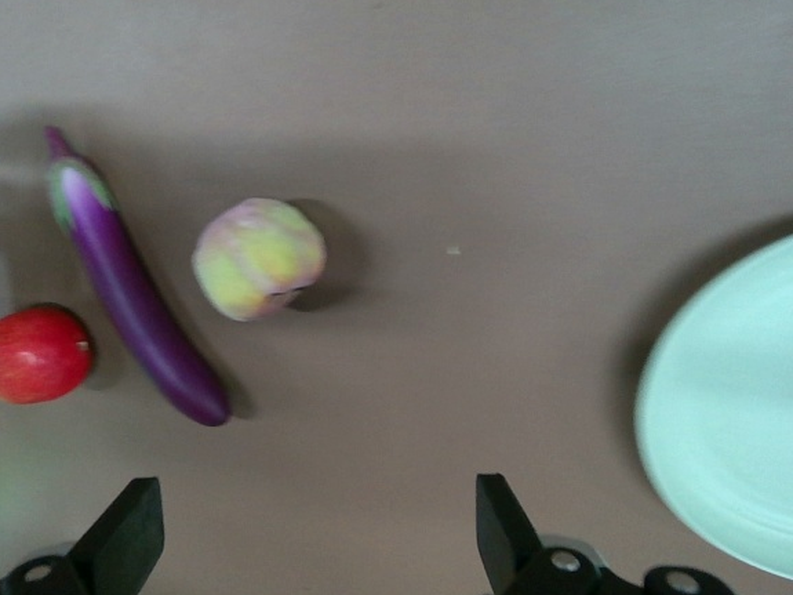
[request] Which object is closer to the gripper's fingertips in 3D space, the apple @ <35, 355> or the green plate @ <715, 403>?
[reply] The green plate.
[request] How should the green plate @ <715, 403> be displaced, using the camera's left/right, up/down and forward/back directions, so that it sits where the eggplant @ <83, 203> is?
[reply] 39.8 cm to the left; 12.6 cm up; 5.1 cm forward.
